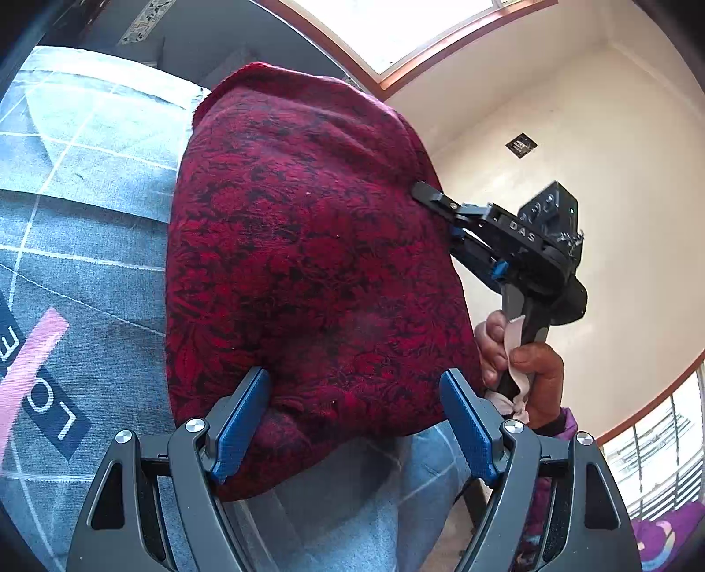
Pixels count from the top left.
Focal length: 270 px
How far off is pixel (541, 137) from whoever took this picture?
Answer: 127.8 centimetres
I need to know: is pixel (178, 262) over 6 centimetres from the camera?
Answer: yes
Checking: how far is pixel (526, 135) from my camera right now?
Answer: 134.8 centimetres
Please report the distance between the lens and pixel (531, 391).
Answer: 17.5 centimetres
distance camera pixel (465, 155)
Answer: 163.8 centimetres
